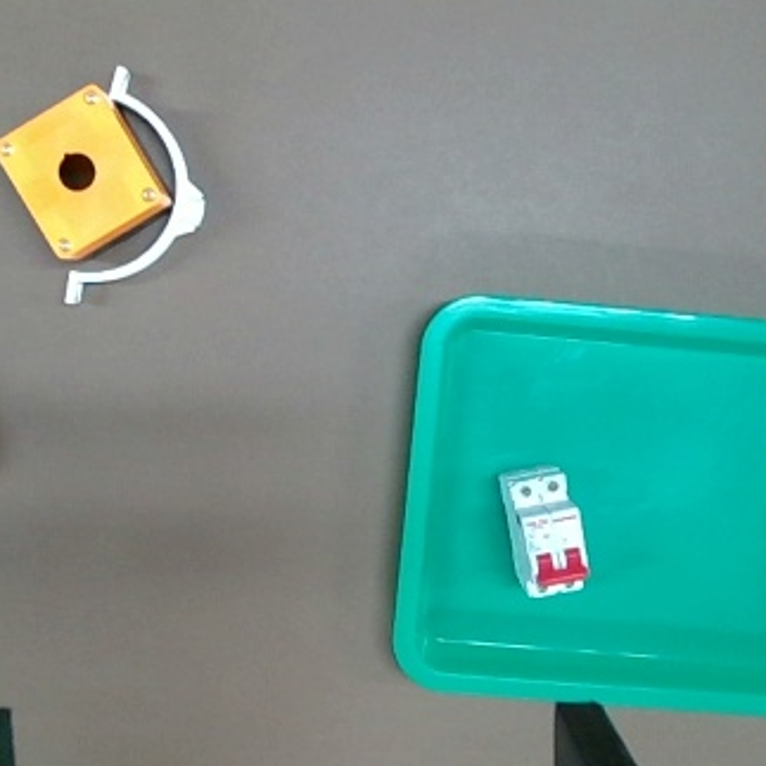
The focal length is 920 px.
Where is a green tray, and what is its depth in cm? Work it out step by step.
Pixel: (736, 454)
Opposite edges: (643, 706), (679, 314)
Apparent size = sqrt((679 - 643)^2 + (706 - 314)^2) = 394 px
Real size: about 26.1 cm
Distance = focal length * real size / apparent size = 920 * 26.1 / 394 = 60.9 cm
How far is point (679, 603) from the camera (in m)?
0.628
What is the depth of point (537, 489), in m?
0.577
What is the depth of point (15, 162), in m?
0.530
